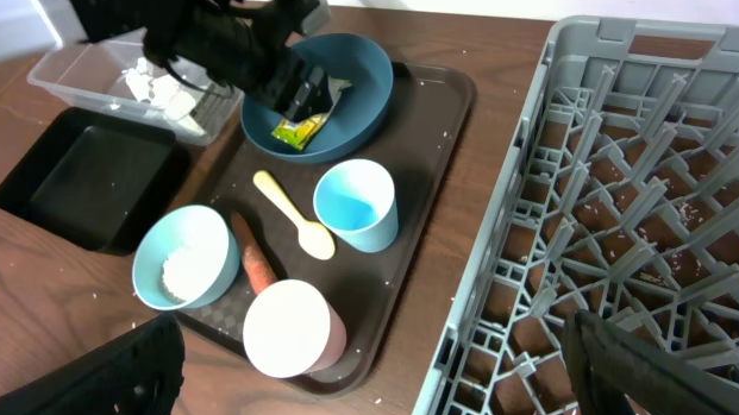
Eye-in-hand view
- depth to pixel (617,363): 7.2 cm
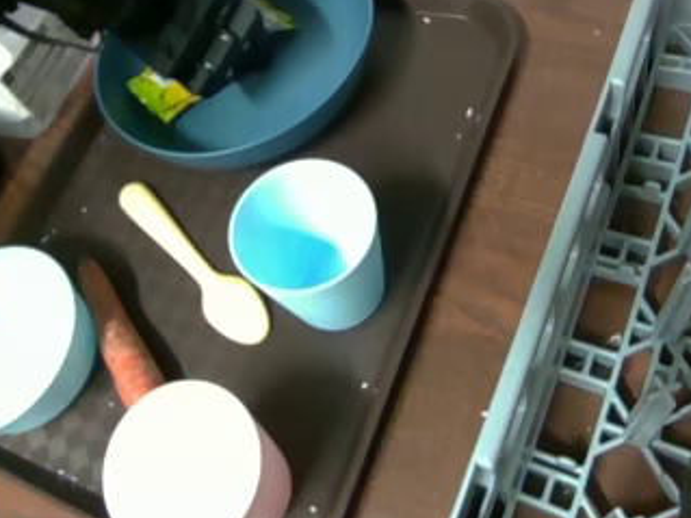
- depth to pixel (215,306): 43.3 cm
